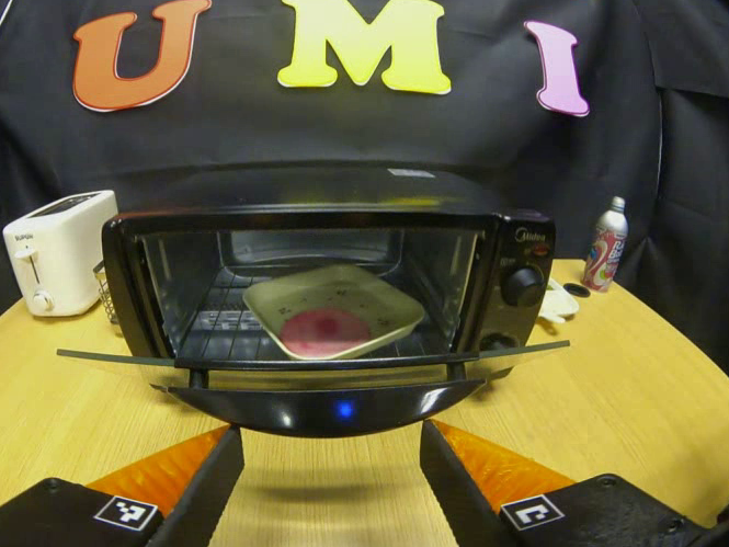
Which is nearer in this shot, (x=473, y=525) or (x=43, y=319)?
(x=473, y=525)

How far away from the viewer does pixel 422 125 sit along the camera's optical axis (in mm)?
585

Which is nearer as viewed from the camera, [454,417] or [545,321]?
[454,417]

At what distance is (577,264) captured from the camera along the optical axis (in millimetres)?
601

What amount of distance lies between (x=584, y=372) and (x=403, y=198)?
29.6 cm

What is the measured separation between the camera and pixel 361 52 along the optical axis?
0.521 m

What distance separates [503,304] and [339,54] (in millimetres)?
563

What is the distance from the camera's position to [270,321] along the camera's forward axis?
302mm

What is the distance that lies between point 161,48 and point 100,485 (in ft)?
2.345

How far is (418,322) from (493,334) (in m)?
0.066

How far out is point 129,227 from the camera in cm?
18.6

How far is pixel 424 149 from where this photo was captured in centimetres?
60.1

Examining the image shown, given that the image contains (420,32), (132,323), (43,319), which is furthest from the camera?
(420,32)

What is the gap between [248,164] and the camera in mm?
548

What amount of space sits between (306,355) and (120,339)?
246 millimetres

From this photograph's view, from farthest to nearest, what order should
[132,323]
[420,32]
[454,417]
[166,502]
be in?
[420,32] → [454,417] → [132,323] → [166,502]

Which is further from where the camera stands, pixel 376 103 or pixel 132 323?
pixel 376 103

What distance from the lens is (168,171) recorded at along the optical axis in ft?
1.708

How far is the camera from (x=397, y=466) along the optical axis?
8.75 inches

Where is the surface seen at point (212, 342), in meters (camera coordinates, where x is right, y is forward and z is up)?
(-0.133, 0.281, -0.069)

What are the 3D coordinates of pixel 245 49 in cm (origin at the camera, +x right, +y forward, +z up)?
(-20.0, 47.5, 45.5)

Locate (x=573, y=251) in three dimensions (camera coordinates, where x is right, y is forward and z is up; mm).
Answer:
(517, 753, 65)

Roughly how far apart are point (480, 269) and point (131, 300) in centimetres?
24.6
